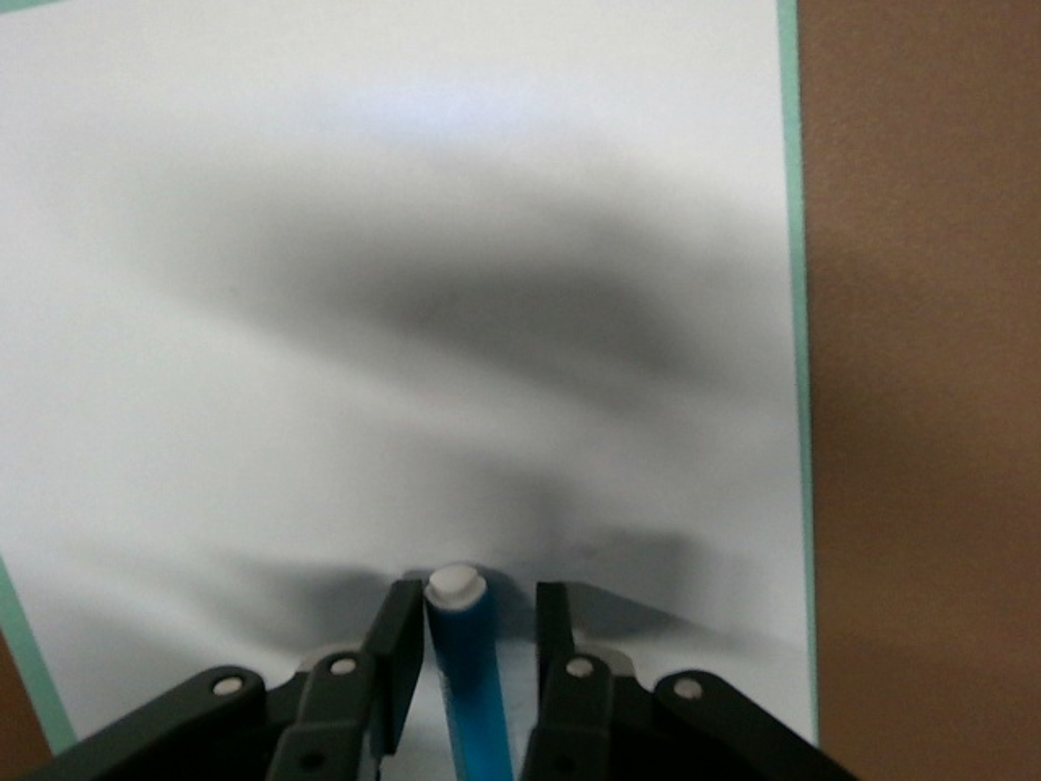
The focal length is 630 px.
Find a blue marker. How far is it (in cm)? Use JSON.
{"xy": [474, 685], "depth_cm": 15.6}
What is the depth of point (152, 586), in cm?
16.9
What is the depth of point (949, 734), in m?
0.170
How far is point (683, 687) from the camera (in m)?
0.109
